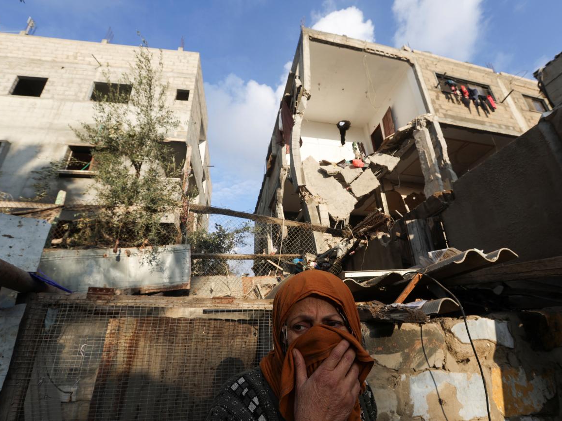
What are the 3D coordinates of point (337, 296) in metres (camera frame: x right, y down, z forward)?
(0.32, 0.49, 1.51)

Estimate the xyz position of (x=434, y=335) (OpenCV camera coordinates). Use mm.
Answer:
(1339, 1087, 2278)

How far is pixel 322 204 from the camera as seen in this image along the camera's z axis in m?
9.15

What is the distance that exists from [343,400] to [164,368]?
2.03 m

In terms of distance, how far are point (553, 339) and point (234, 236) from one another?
6.66 m

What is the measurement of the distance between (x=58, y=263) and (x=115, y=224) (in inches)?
56.0

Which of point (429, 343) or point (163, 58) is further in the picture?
point (163, 58)

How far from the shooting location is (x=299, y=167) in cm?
912

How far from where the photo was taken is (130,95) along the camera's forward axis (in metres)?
11.0

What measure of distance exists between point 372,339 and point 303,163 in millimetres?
8748

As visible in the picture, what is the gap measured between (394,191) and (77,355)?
12.3 meters

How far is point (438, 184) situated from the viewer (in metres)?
8.49

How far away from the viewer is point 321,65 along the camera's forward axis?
36.5 feet

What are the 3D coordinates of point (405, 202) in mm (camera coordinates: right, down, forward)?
(5977, -373, 12614)

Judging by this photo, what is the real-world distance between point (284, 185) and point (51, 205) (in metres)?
7.76

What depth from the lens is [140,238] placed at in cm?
683

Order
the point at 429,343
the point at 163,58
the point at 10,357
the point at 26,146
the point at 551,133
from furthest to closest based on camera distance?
the point at 163,58 > the point at 26,146 > the point at 551,133 > the point at 10,357 > the point at 429,343

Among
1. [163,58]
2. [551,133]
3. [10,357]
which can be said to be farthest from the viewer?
[163,58]

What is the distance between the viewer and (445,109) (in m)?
10.3

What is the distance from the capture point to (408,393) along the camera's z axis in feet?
6.89

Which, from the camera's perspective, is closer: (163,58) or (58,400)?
(58,400)

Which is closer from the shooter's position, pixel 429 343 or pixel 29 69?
pixel 429 343

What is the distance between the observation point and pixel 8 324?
9.57 ft
